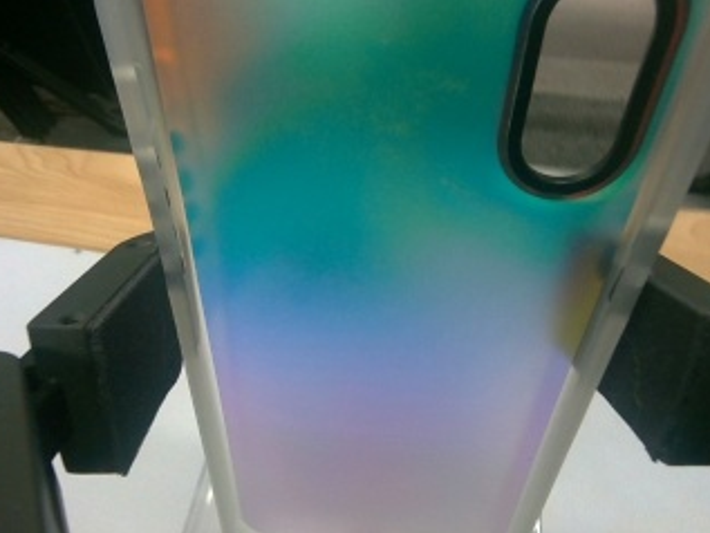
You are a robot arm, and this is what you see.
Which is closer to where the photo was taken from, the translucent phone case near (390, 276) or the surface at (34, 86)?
The translucent phone case near (390, 276).
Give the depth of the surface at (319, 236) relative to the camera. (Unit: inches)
3.0 in.
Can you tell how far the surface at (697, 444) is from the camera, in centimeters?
7.9 cm.
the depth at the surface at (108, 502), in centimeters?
21.5 cm.
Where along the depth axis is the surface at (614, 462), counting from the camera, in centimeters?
21.2 cm.
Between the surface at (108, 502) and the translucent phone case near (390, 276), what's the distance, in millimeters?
208 mm.
